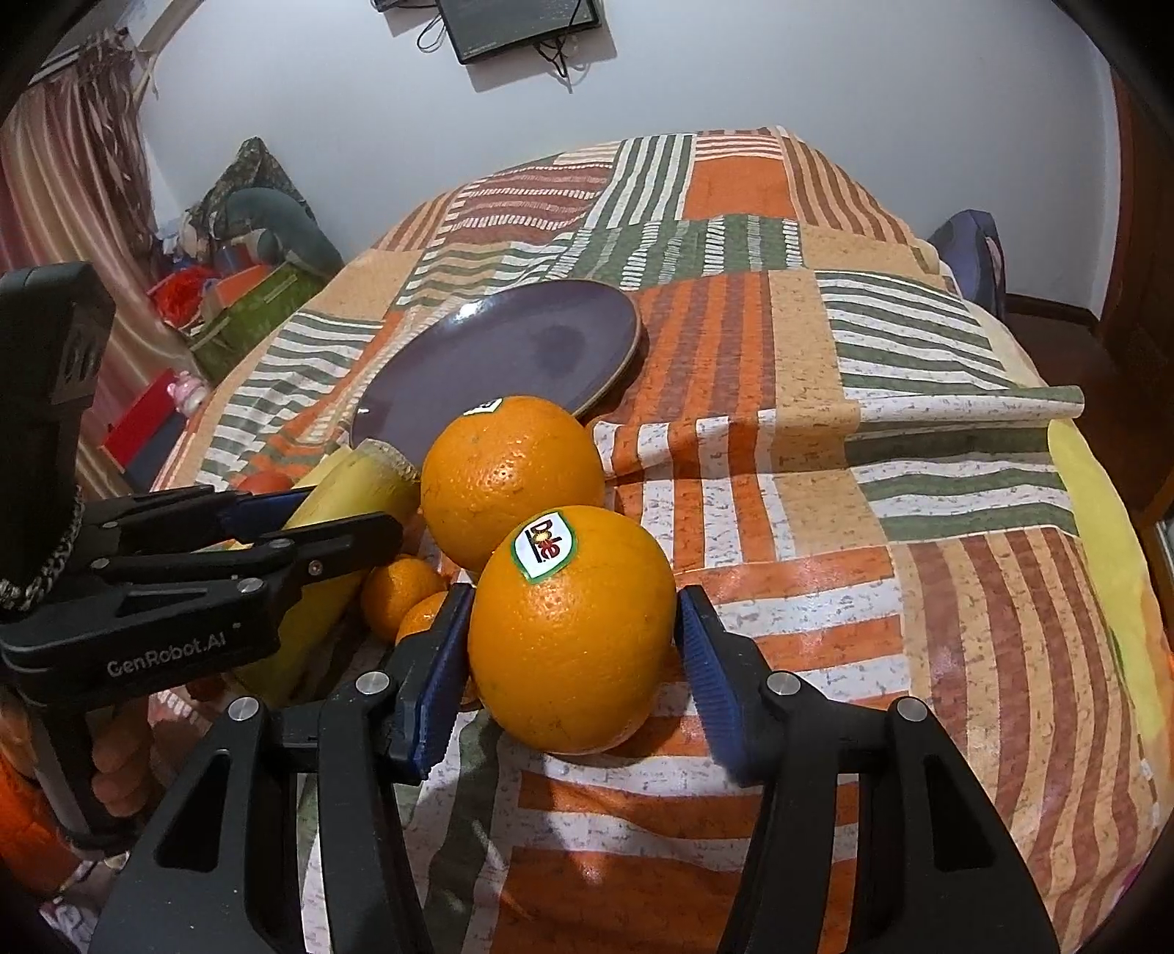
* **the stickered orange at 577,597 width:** 1.8in
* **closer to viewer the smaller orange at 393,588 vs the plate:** The smaller orange
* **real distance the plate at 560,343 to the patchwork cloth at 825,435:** 6.8in
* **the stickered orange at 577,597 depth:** 3.6in
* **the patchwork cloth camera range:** 6.3in
